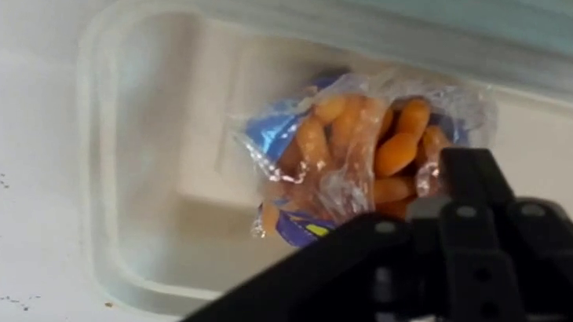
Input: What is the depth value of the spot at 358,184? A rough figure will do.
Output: 188 mm
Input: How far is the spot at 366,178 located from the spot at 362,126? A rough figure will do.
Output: 17 mm
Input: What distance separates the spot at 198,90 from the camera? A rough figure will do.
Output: 217 mm
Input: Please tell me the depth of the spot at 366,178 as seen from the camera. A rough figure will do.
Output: 186 mm
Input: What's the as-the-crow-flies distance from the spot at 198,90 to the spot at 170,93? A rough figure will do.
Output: 11 mm
